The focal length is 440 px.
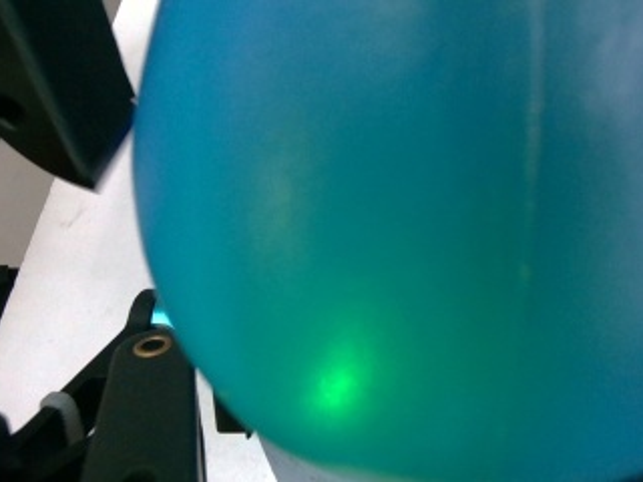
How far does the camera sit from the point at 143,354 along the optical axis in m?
0.07

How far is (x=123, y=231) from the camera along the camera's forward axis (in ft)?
0.95

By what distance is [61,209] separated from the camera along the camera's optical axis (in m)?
0.30

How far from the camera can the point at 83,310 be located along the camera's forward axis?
0.849 ft

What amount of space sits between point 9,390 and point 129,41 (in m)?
0.31

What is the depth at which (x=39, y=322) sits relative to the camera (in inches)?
9.97

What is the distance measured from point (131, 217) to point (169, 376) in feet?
0.85

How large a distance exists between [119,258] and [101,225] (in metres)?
0.03

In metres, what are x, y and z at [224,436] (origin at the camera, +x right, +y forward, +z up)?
(-0.050, 0.224, -0.101)

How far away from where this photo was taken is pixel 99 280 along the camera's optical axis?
269 mm

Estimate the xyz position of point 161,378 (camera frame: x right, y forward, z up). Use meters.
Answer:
(-0.023, 0.063, -0.020)

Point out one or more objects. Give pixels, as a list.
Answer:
- blue wall [441,223]

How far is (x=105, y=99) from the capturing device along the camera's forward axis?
0.220 feet

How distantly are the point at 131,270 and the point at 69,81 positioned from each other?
23.5 cm

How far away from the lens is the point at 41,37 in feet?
0.17
